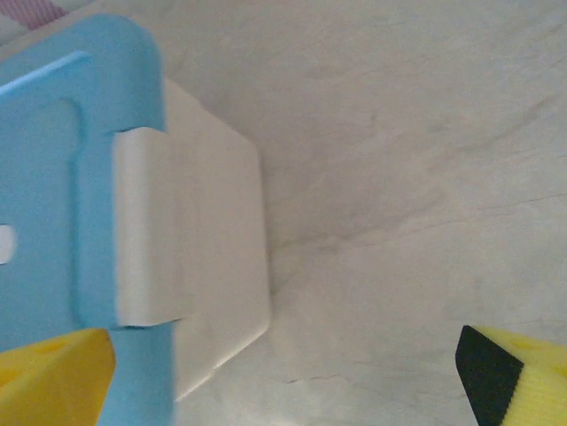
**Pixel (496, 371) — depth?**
7.7 centimeters.

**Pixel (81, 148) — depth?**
18.1 centimeters.

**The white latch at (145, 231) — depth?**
16.4 centimeters.

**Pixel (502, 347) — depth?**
7.5 centimeters.

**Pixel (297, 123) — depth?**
32.8 centimeters.

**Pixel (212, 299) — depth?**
23.0 centimeters.

